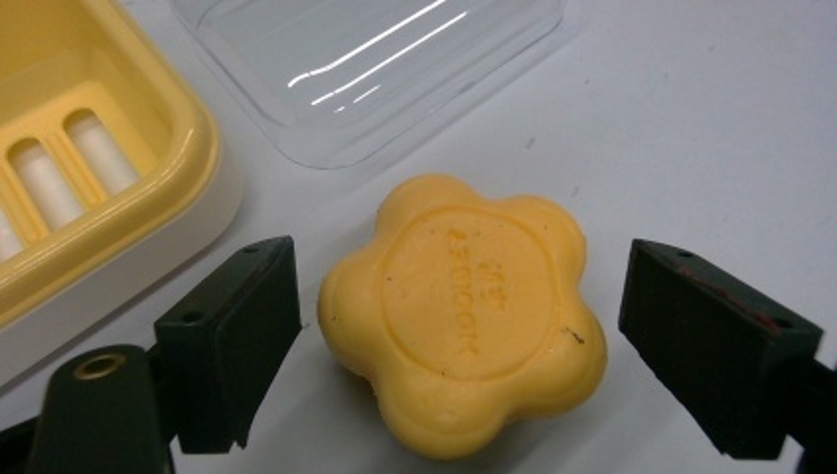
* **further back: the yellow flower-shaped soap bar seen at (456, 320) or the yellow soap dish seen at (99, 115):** The yellow soap dish.
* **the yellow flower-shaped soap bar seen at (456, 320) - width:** 5.9 cm.
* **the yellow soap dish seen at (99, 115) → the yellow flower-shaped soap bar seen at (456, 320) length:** 13.2 cm.
